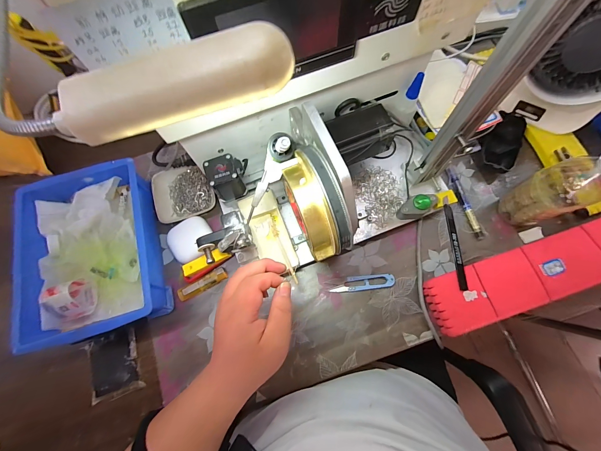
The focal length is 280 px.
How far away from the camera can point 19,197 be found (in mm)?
402

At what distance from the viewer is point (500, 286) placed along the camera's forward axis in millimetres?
391

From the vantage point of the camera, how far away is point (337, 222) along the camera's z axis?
257 millimetres

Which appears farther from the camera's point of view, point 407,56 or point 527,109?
point 527,109

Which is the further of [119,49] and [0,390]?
[0,390]

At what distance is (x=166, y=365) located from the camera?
1.354 feet

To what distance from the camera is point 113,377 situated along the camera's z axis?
401mm

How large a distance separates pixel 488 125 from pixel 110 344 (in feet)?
2.248

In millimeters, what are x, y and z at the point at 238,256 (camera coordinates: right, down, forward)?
(-93, 47, 418)

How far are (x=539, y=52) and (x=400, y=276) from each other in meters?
0.299

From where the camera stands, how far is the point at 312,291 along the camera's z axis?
0.427 metres

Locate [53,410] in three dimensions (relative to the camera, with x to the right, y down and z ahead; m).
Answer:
(-0.352, 0.265, 0.396)

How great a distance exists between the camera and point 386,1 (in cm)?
23.0

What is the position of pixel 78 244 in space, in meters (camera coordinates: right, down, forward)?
(-0.334, 0.029, 0.416)

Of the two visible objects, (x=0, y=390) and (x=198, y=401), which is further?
(x=0, y=390)

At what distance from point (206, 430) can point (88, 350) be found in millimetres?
272

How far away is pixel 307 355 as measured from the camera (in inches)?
15.64

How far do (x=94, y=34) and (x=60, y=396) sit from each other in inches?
18.94

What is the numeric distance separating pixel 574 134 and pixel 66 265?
2.768 ft

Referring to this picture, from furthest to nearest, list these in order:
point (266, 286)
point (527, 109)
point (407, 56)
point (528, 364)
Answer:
point (528, 364) > point (527, 109) > point (407, 56) > point (266, 286)

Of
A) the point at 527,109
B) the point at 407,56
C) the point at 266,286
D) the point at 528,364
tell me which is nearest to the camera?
the point at 266,286

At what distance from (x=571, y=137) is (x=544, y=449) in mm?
481

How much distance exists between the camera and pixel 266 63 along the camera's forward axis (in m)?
0.094
